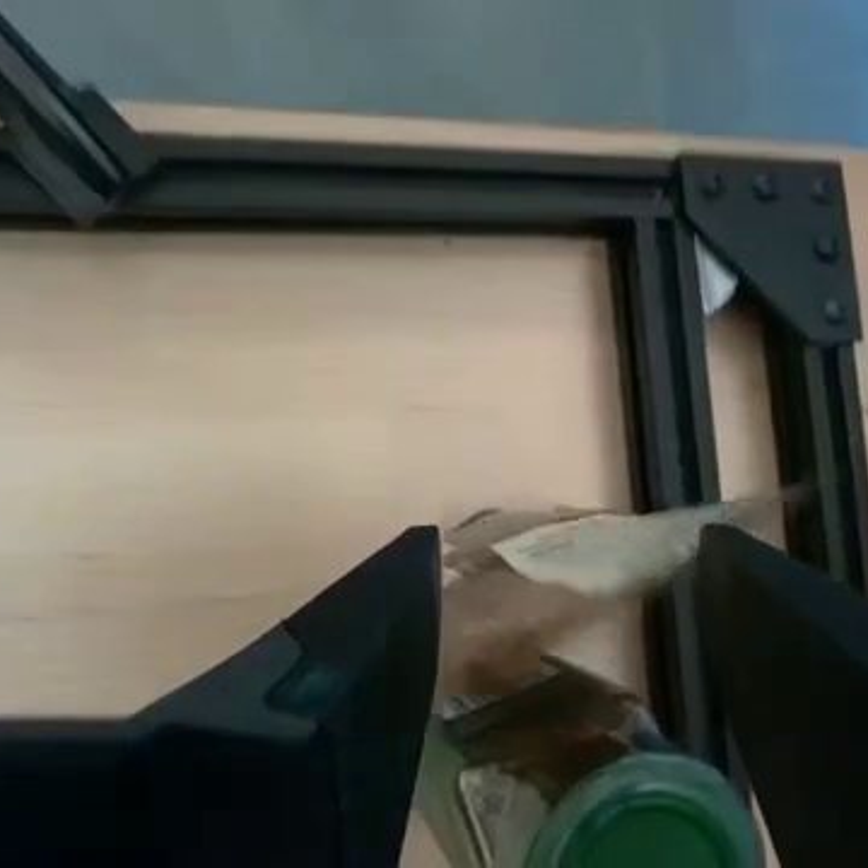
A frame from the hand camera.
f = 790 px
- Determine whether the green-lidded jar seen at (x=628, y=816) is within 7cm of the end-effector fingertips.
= Yes
